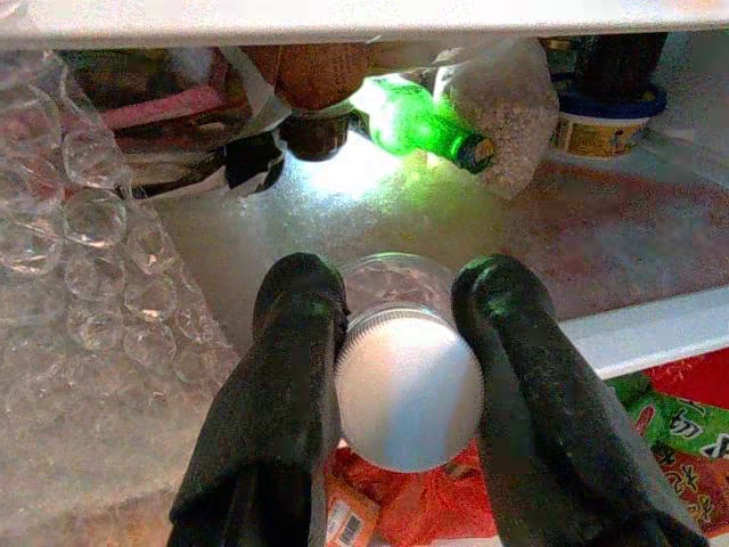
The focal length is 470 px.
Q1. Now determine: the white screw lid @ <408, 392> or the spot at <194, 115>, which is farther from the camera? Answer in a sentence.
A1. Depth comparison of the white screw lid @ <408, 392> and the spot at <194, 115>: the farther is the spot at <194, 115>.

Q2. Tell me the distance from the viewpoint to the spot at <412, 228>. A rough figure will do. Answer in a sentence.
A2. In this image, the depth of the spot at <412, 228> is roughly 328 mm.

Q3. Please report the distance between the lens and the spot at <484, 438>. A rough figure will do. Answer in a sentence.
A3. The camera depth at the spot at <484, 438> is 80 mm.

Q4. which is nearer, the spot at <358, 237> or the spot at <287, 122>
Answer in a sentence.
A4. Of the spot at <287, 122> and the spot at <358, 237>, the one nearer the lens is the spot at <358, 237>.

